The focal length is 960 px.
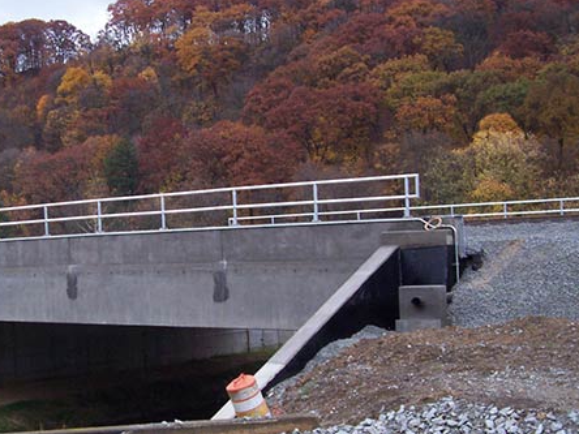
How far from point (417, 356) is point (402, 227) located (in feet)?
15.8

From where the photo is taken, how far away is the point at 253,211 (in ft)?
171

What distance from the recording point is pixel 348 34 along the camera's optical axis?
7495 cm

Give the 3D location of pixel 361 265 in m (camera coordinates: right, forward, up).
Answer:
(1.26, 17.09, -0.85)

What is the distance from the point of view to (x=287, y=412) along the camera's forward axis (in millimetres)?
11841

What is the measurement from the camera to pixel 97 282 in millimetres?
21282

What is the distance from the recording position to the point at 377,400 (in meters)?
11.0

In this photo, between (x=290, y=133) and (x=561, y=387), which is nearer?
(x=561, y=387)

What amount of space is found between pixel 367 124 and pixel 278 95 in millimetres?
7579

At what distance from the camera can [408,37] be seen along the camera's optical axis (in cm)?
7202

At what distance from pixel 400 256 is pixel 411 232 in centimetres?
44

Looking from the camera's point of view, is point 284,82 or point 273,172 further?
point 284,82

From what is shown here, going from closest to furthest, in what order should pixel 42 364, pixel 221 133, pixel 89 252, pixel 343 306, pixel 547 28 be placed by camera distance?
pixel 343 306 → pixel 89 252 → pixel 42 364 → pixel 221 133 → pixel 547 28

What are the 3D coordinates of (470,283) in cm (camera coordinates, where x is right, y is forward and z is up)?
(312, 1709, -116)

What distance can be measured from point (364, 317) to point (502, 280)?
276cm

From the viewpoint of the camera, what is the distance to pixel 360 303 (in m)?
15.6

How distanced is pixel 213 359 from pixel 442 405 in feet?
80.1

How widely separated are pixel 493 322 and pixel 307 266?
13.1ft

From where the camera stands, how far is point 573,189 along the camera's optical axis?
4620 centimetres

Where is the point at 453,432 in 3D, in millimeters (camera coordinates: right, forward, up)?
(1586, 9570, -2098)

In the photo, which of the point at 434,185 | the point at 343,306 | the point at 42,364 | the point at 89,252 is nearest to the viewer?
the point at 343,306

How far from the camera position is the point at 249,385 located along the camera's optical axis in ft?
38.6

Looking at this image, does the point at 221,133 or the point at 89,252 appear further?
the point at 221,133
